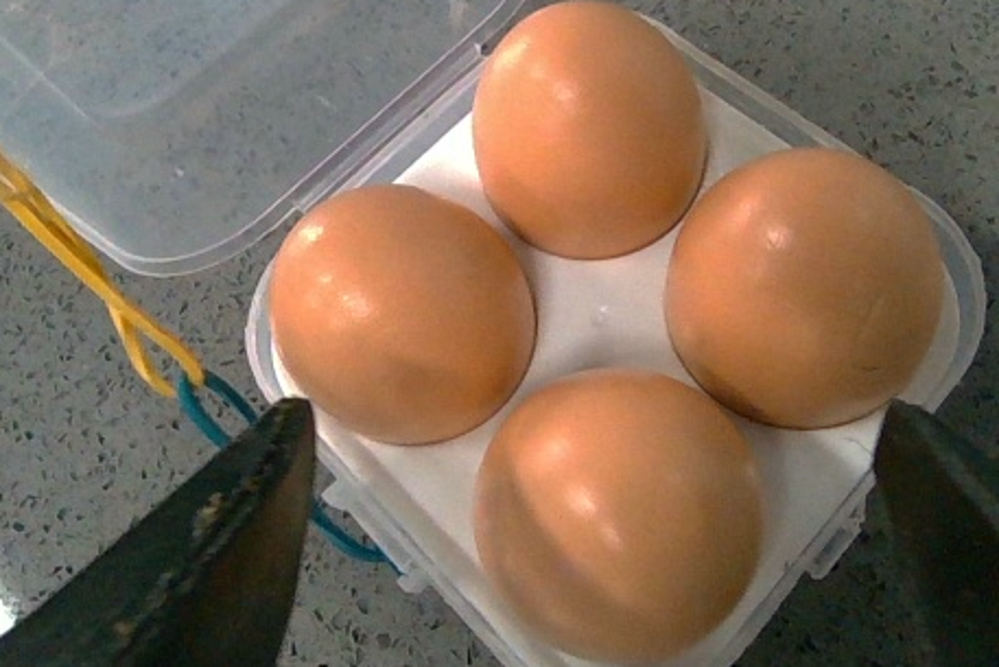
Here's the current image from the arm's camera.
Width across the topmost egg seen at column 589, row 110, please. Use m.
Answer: 0.041 m
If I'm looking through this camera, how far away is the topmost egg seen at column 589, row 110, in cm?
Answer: 14.4 cm
